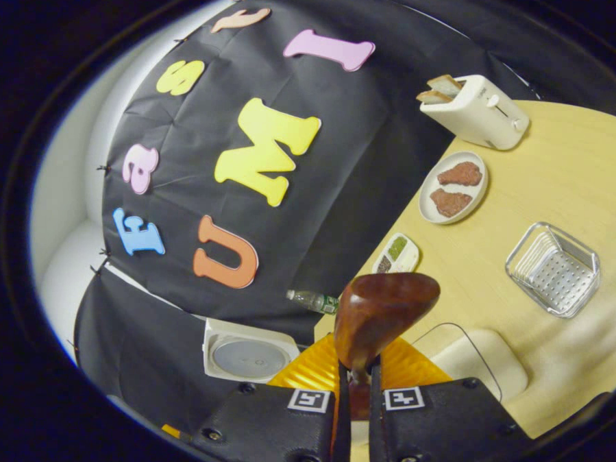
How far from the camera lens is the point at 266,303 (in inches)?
36.06

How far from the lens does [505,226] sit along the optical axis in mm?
260

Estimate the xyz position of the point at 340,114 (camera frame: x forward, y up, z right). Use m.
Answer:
(0.606, 0.422, 0.083)

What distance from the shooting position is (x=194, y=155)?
752 millimetres

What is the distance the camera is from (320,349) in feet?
0.361

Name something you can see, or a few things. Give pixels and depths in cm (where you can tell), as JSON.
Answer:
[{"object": "tabletop", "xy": [600, 183]}, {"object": "toaster", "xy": [478, 110], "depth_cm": 23.9}, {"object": "plate", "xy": [453, 188], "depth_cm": 42.3}, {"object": "small dish", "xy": [397, 253], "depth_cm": 54.1}]

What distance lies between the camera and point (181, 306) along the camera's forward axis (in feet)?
2.841

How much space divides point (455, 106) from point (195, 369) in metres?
1.545

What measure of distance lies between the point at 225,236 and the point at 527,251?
92.2cm

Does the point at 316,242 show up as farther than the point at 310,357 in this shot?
Yes

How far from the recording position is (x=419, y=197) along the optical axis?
50.8 centimetres

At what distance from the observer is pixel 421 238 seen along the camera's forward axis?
0.486 meters

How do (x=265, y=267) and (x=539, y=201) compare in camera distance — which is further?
(x=265, y=267)

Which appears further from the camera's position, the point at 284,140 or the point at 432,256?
the point at 284,140

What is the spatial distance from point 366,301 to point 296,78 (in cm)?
79.5

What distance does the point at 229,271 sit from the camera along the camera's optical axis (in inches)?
35.02

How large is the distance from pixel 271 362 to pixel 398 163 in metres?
0.760

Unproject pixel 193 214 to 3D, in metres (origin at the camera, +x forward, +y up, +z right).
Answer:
(0.840, 0.084, -0.489)
